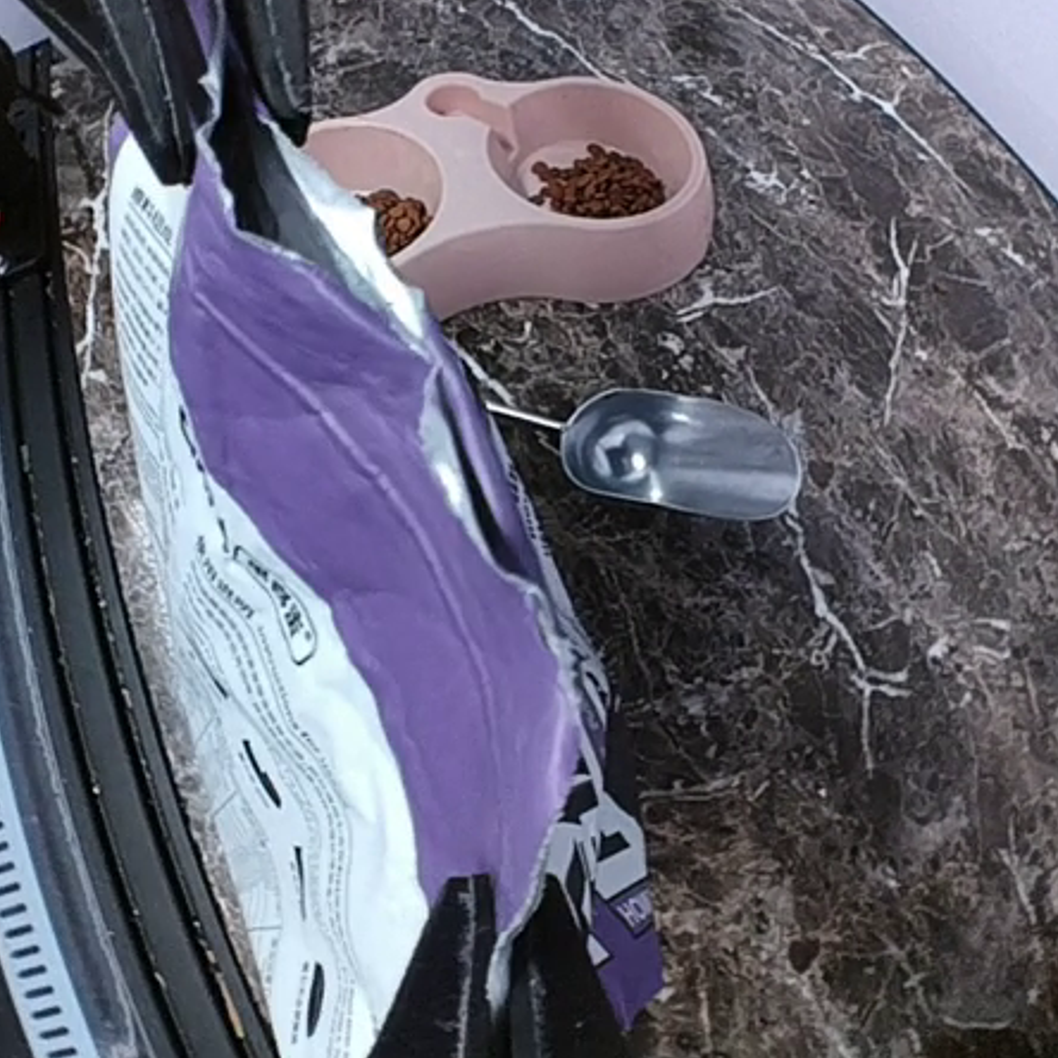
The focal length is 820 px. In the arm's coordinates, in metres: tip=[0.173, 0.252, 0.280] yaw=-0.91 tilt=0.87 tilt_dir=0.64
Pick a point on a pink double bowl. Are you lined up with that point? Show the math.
Pink double bowl: pixel (458, 146)
Spot straight below the gripper: (488, 861)
Error right in the image: about -0.019 m
Error up in the image: about 0.380 m
Image right, in the arm's axes = (cos(yaw), sin(yaw)) = (cos(-0.91), sin(-0.91)) = (0.614, -0.790)
Image up, in the arm's axes = (-sin(yaw), cos(yaw)) = (0.790, 0.614)
Move = error right * image right + error up * image up = -0.019 * (0.614, -0.790) + 0.380 * (0.790, 0.614) = (0.289, 0.248) m
New position = tip + move = (0.173, 0.252) + (0.289, 0.248) = (0.462, 0.500) m
Distance to move = sqrt(0.289^2 + 0.248^2) = 0.381 m
Lined up (within 0.02 m)? 0.381 >= 0.02, so no
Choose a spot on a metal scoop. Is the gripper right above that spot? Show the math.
Metal scoop: pixel (675, 451)
Spot straight below the gripper: (488, 861)
Error right in the image: about 0.085 m
Error up in the image: about 0.180 m
Image right, in the arm's axes = (cos(yaw), sin(yaw)) = (cos(-0.91), sin(-0.91)) = (0.614, -0.790)
Image up, in the arm's axes = (-sin(yaw), cos(yaw)) = (0.790, 0.614)
Move = error right * image right + error up * image up = 0.085 * (0.614, -0.790) + 0.180 * (0.790, 0.614) = (0.194, 0.043) m
New position = tip + move = (0.173, 0.252) + (0.194, 0.043) = (0.367, 0.295) m
Distance to move = sqrt(0.194^2 + 0.043^2) = 0.199 m
Lined up (within 0.02 m)? 0.199 >= 0.02, so no
